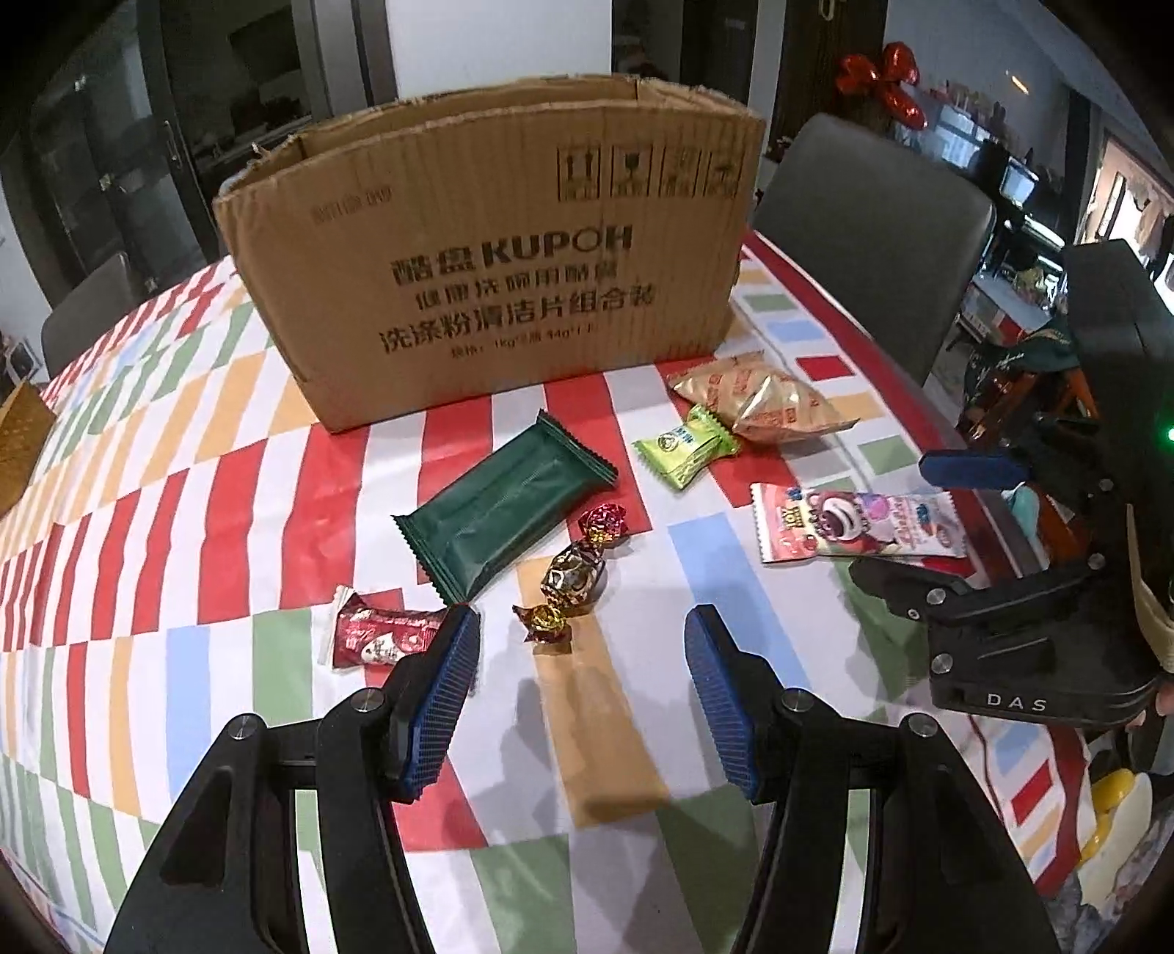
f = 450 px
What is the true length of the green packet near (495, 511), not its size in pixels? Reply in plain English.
Judging from the image, the green packet near (495, 511) is about 3.5 inches long.
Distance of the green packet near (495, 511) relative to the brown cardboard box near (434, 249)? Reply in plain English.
A string stretched from the brown cardboard box near (434, 249) to the green packet near (495, 511) would measure 4.4 inches.
